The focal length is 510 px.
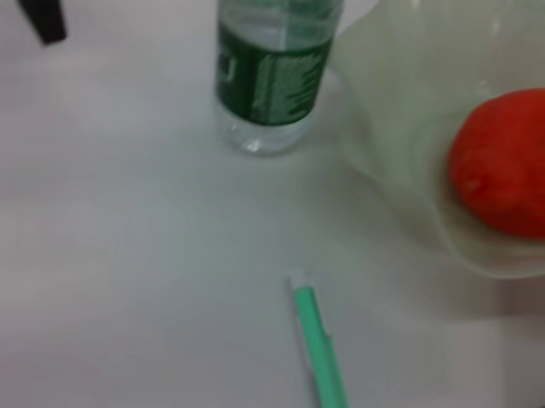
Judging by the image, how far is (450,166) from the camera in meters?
0.290

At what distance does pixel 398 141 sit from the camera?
32.3 cm

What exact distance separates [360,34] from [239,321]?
0.595ft

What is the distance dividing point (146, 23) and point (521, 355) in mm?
304

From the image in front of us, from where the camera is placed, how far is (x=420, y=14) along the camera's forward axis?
1.084 feet

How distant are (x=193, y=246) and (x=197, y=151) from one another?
0.206 ft

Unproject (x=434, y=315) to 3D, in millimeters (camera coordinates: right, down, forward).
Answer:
(80, 57, 265)

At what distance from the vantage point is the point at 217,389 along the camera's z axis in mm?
228

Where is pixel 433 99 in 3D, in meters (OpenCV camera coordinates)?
(0.103, -0.070, 0.345)

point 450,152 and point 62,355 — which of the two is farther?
point 450,152

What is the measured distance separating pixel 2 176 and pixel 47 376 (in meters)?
0.110

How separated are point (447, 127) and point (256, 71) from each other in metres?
0.149

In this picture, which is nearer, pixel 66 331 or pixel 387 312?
pixel 66 331

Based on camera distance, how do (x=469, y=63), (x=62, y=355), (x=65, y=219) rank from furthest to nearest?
(x=469, y=63) > (x=65, y=219) > (x=62, y=355)

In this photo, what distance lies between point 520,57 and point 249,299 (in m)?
0.244

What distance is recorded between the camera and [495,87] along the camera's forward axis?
13.89 inches

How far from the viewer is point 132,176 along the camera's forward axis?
282 mm

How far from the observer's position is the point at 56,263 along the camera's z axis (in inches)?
9.78

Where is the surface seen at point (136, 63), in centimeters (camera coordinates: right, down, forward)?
(-9.0, -9.0, 33.0)

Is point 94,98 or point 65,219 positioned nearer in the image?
point 65,219

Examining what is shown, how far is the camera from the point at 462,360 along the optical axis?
0.254 meters

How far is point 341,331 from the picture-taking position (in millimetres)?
252

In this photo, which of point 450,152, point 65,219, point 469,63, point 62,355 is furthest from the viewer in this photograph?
point 469,63
